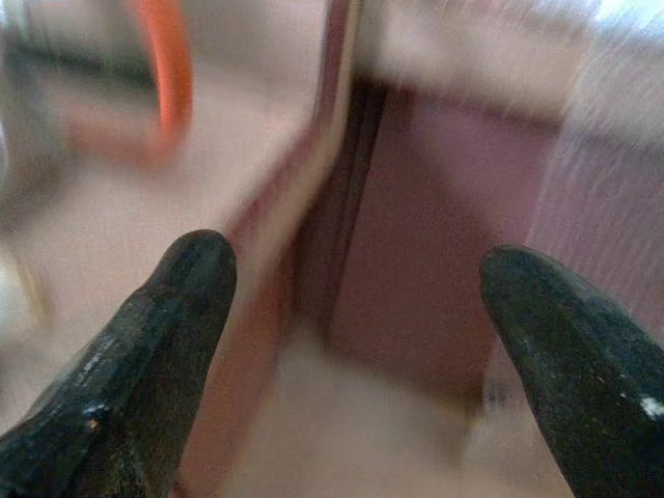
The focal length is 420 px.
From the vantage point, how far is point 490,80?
0.361 metres

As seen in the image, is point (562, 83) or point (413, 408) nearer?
point (562, 83)

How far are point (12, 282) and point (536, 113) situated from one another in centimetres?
39.1

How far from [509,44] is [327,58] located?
150 millimetres

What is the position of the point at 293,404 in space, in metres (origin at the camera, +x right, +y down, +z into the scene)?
(-0.088, 0.325, 0.871)

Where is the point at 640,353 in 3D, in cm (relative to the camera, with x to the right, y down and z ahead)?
(4.6, 1.6, 6.2)

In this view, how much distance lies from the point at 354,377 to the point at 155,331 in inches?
35.51

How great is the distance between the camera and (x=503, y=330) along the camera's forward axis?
0.095 m

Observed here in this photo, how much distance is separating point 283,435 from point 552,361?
2.786 ft

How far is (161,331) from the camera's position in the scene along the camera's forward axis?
6.5 centimetres

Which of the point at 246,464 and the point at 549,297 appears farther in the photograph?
the point at 246,464

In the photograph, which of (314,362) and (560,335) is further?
(314,362)

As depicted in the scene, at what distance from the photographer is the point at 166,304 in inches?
2.78

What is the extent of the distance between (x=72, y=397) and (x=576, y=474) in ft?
0.261

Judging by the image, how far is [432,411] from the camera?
2.911ft

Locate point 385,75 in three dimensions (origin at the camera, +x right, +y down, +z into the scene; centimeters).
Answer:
(4.7, -16.4, 39.0)

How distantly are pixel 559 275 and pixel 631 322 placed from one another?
15 mm

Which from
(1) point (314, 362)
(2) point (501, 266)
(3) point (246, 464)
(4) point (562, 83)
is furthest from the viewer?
(1) point (314, 362)

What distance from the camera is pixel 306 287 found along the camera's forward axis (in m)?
0.815

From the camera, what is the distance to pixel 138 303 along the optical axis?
0.232 feet

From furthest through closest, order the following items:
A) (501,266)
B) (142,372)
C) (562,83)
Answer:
(562,83)
(501,266)
(142,372)

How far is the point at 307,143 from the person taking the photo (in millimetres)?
372

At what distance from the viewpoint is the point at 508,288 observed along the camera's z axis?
91 millimetres
